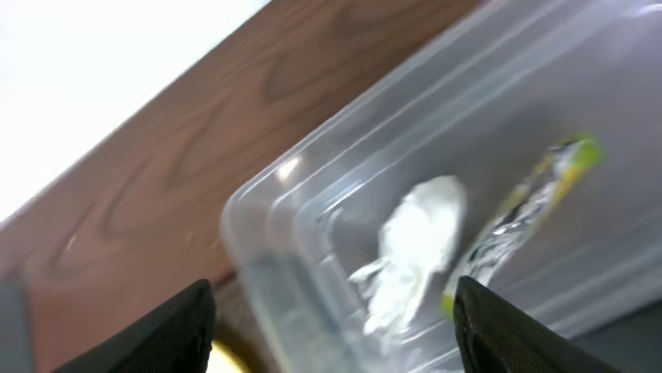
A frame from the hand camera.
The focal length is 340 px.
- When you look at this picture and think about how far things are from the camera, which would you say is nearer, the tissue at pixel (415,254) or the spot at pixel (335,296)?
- The tissue at pixel (415,254)
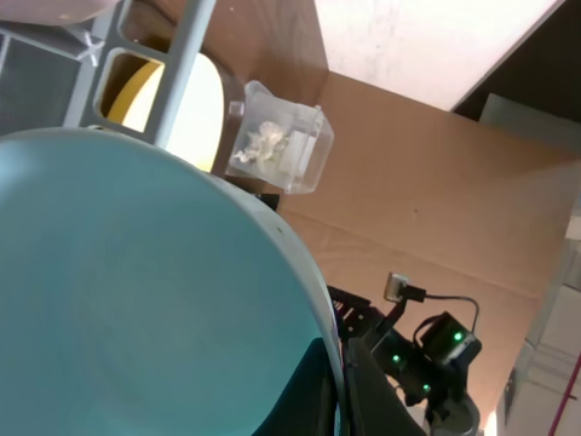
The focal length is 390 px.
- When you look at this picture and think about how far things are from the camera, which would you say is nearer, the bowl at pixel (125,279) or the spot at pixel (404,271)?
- The bowl at pixel (125,279)
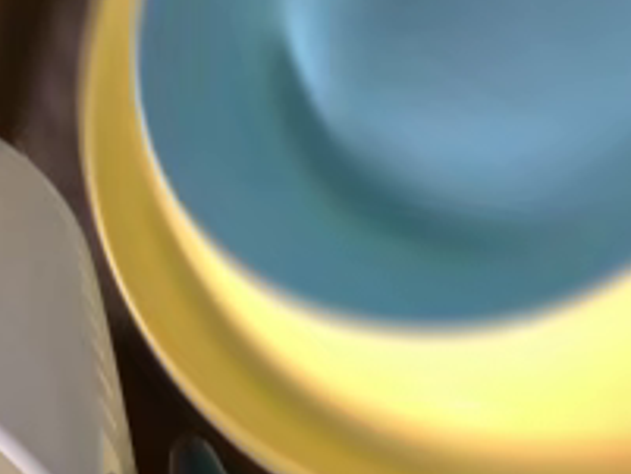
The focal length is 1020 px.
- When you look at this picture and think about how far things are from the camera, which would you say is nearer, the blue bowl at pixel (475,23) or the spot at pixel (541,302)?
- The spot at pixel (541,302)
